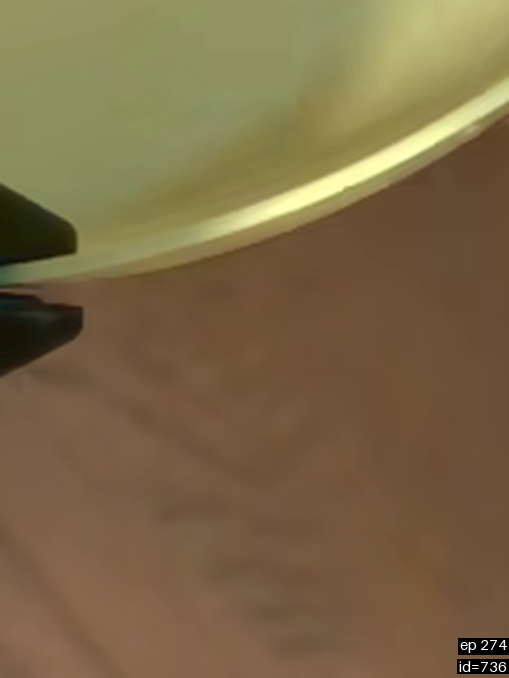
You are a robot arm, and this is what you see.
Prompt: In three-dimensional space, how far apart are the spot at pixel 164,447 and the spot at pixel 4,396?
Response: Roughly 57 mm.

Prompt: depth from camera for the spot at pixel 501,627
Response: About 405 mm from the camera.

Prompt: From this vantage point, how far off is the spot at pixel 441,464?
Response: 361 mm, roughly.

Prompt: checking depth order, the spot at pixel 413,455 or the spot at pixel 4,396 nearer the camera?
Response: The spot at pixel 4,396, by the look of it.

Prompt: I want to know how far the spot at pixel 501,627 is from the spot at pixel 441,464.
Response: Estimated: 95 mm.

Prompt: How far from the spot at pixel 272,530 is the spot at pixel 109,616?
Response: Straight line: 65 mm.

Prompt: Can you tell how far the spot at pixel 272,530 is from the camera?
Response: I'd say 352 mm.

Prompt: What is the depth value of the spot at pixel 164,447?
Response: I'd say 326 mm.

